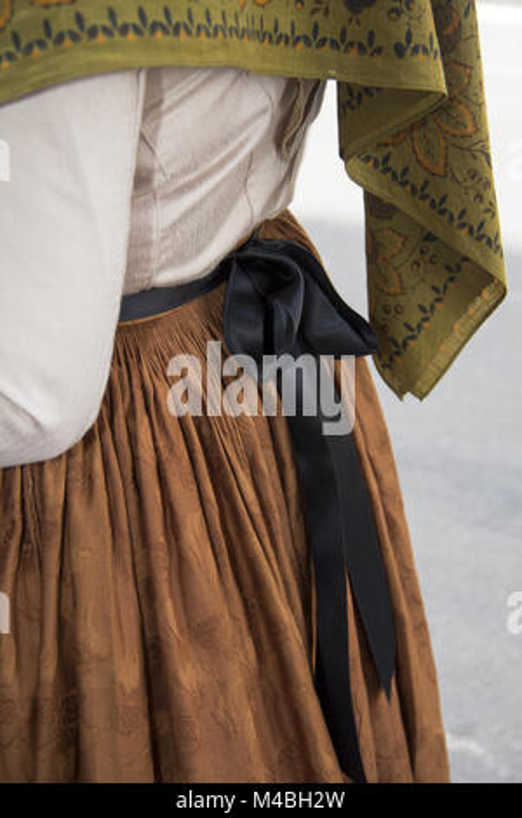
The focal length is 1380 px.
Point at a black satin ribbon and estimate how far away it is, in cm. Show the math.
Position in the image: (326, 465)
Endpoints: (279, 241), (362, 778)
Apparent span = sqrt((362 - 279)^2 + (778 - 241)^2) = 543 px
Real span: about 58.0 cm
Distance = focal length * real span / apparent span = 1380 * 58.0 / 543 = 147.4 cm
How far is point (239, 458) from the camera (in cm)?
142.1
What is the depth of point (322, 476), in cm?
146.4
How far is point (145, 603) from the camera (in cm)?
134.9
